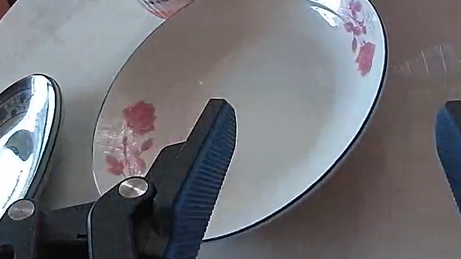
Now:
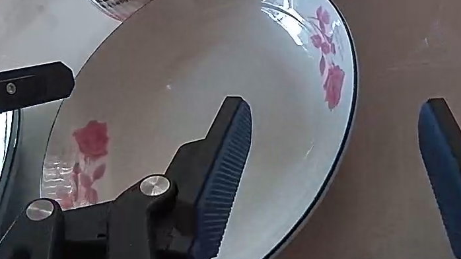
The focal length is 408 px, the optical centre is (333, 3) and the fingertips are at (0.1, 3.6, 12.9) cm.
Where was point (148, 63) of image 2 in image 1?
[194, 51]
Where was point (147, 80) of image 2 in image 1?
[192, 67]
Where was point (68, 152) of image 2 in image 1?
[118, 126]
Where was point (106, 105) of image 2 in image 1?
[153, 89]
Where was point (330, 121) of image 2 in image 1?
[361, 85]
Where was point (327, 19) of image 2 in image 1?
[359, 8]
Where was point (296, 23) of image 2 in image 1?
[330, 13]
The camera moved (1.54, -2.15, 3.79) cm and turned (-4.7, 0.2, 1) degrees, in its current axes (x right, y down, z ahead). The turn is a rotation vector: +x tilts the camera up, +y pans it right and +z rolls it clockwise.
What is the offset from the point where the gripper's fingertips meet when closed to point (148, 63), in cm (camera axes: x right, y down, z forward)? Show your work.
Match in image 1: (194, 51)
Lens distortion: too large to triangulate
Depth by eye ~ 21.3 cm
Right of the camera ~ -10.5 cm
Down from the camera ~ 3.4 cm
Offset = (right, down, depth) - fingertips = (-10.5, 3.4, 21.3) - (0.1, 3.6, 12.9) = (-10.6, -0.2, 8.4) cm
Would the fingertips close on that exact spot? no
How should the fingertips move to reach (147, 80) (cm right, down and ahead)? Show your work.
Match in image 1: (192, 67)
Lens distortion: too large to triangulate
Depth by eye ~ 21.1 cm
Right of the camera ~ -10.6 cm
Down from the camera ~ 4.4 cm
Offset = (right, down, depth) - fingertips = (-10.6, 4.4, 21.1) - (0.1, 3.6, 12.9) = (-10.7, 0.8, 8.2) cm
Would the fingertips close on that exact spot? no
